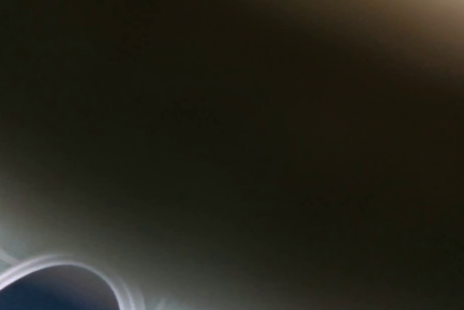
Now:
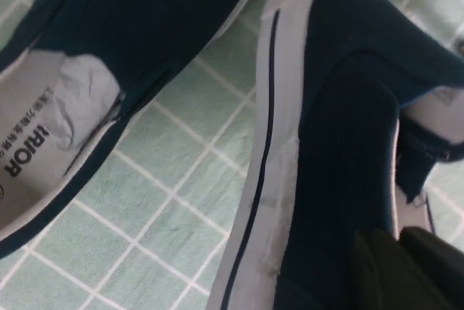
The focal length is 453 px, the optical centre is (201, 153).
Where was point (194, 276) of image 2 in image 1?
out of view
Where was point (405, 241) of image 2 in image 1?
on the gripper
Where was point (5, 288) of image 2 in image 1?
out of view
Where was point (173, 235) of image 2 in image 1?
out of view
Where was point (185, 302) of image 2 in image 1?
out of view
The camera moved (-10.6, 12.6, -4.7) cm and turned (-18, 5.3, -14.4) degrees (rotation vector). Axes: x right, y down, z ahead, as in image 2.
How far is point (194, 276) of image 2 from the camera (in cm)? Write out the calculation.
Same point in image 1: out of view, so can't triangulate
Estimated depth ≈ 27.6 cm
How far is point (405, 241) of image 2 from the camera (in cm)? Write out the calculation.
Same point in image 1: it moves with the camera, so can't triangulate
Estimated depth ≈ 10.9 cm
